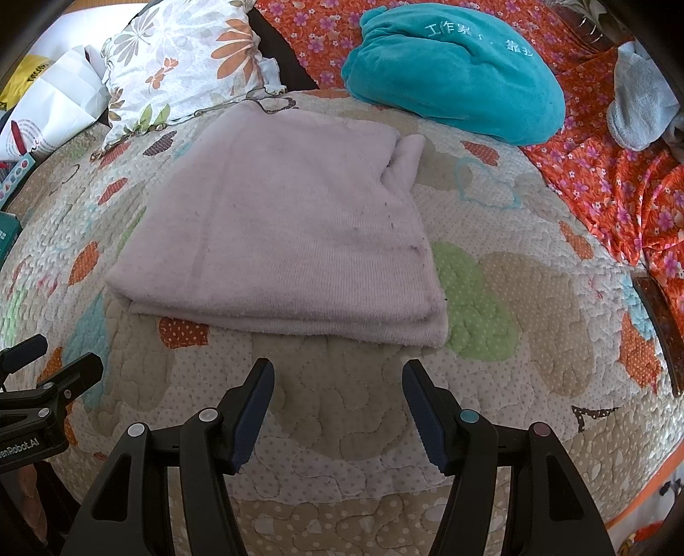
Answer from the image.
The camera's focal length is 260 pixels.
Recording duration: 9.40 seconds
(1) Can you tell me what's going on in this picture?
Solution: Black robotic grippers reach over a patterned quilt where a folded piece of fabric lies, with cushions and other soft items around the far edge.
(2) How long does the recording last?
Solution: The recording lasts 9.40 seconds.
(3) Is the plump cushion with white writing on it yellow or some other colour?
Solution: Teal
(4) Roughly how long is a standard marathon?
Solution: About 42.2 kilometres
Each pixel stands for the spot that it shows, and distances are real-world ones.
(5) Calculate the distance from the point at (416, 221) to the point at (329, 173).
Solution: 7 cm
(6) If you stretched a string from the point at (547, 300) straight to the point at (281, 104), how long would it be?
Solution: 45 cm
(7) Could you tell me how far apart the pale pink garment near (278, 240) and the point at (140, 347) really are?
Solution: 12 cm
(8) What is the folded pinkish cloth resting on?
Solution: It is resting on a quilted, patterned bed cover.
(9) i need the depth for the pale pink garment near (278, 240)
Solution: 14 cm
